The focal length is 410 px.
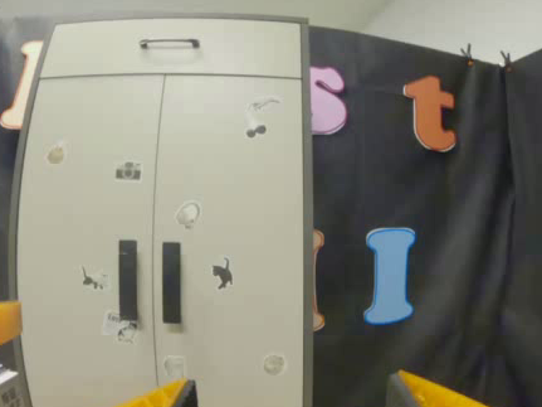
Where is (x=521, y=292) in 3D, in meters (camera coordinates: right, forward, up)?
(0.785, 1.062, -0.315)

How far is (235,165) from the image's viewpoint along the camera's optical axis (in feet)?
2.226

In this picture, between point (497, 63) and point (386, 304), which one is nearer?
point (386, 304)

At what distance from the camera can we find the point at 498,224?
113.3 centimetres

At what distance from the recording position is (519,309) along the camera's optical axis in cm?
105.0

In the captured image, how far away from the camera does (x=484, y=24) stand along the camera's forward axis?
4.866ft

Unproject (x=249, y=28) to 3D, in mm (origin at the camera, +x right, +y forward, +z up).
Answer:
(-45, 732, 394)

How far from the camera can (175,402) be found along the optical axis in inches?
4.92

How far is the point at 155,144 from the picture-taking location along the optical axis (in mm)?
661

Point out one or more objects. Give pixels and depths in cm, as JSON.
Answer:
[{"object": "cabinet", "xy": [165, 236], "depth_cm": 64.0}]

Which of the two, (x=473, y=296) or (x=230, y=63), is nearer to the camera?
(x=230, y=63)

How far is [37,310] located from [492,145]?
133.6 cm

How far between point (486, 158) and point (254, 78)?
853mm

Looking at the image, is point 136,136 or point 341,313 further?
point 341,313

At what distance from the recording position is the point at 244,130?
27.19 inches

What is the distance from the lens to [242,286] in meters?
0.649

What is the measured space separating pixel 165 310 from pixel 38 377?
0.286 meters

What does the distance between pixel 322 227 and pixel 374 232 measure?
15.0cm
